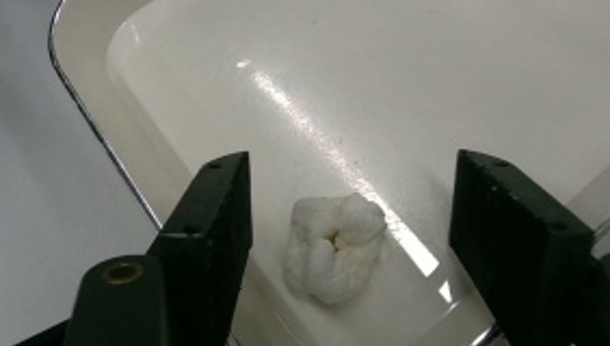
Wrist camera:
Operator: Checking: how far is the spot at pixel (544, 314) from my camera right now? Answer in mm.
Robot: Roughly 67 mm.
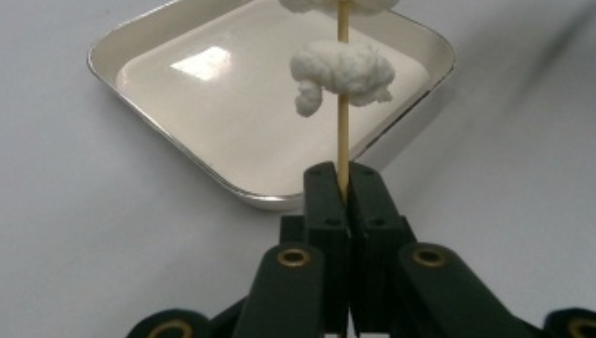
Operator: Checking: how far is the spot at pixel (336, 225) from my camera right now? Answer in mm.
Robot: Roughly 81 mm.
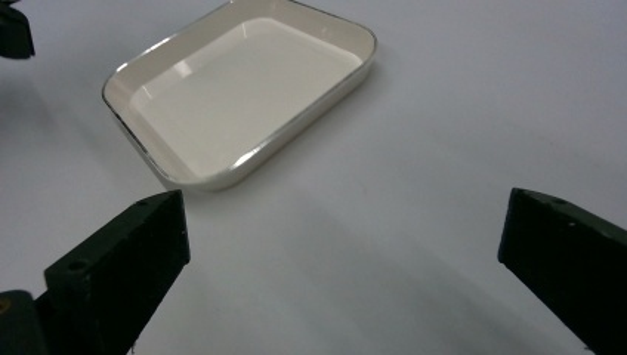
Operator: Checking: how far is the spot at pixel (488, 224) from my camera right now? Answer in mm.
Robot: Roughly 134 mm.
